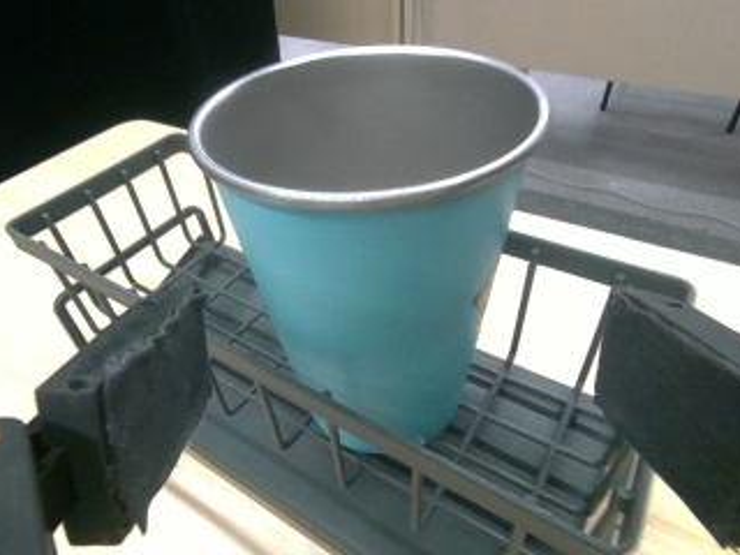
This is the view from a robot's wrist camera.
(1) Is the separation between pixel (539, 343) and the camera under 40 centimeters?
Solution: Yes.
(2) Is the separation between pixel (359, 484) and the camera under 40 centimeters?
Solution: Yes.
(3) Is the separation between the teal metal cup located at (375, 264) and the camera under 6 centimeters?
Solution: No.
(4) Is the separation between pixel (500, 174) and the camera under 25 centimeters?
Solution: Yes.
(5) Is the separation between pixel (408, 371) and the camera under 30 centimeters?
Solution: Yes.
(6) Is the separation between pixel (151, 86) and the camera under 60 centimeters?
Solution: No.
